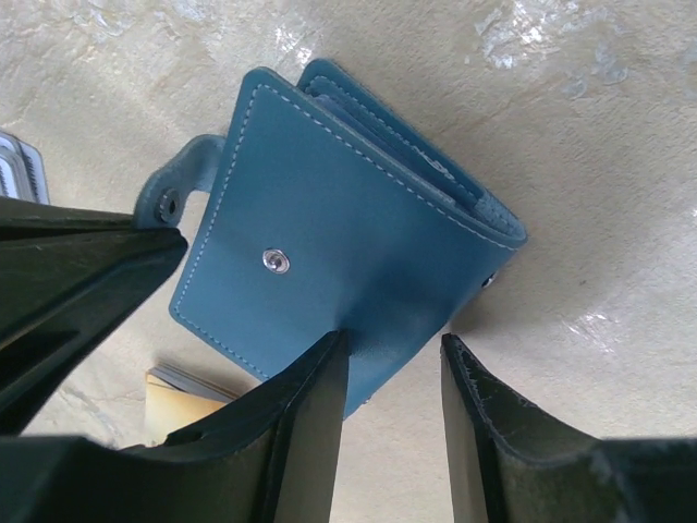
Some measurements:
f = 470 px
Prompt: Grasp planning: width of the card holder near 354,239? Round it.
Response: 8 centimetres

Prompt: What distance is the card holder near 354,239 from the camera at? Round it.
Response: 13 centimetres

